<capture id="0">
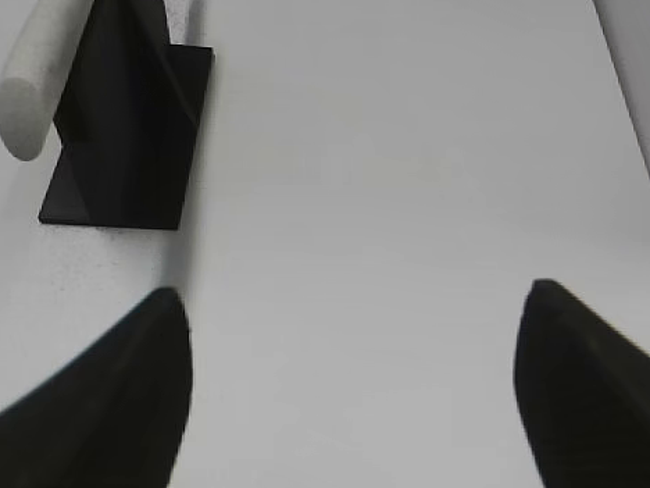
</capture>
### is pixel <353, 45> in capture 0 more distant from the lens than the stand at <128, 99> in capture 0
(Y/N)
Y

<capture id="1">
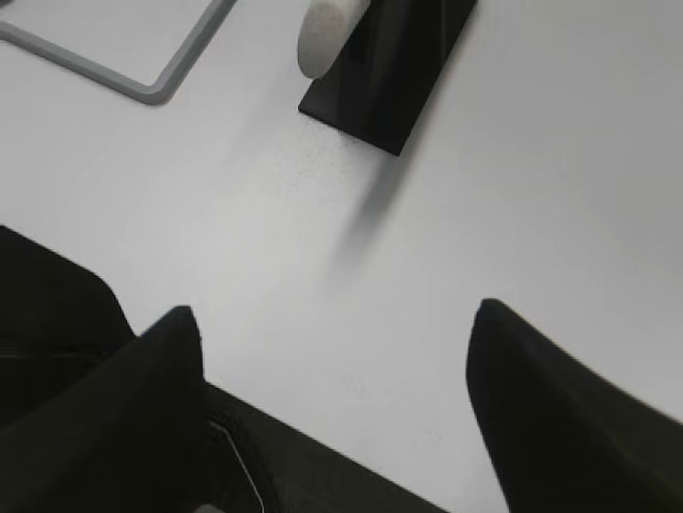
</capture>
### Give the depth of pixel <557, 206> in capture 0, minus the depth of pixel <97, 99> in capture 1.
7.5 centimetres

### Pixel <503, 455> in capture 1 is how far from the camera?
10.0 centimetres

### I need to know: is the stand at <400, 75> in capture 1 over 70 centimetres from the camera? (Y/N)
N

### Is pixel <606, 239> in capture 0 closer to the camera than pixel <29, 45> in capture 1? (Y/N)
N

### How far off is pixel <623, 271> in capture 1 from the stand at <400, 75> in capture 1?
19.9 centimetres

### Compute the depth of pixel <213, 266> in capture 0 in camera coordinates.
39.8 centimetres

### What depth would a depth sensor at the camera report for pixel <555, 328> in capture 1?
32.8 centimetres

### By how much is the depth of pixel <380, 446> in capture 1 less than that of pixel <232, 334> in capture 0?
7.6 centimetres

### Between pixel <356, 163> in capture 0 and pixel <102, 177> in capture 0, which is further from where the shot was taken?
pixel <356, 163> in capture 0

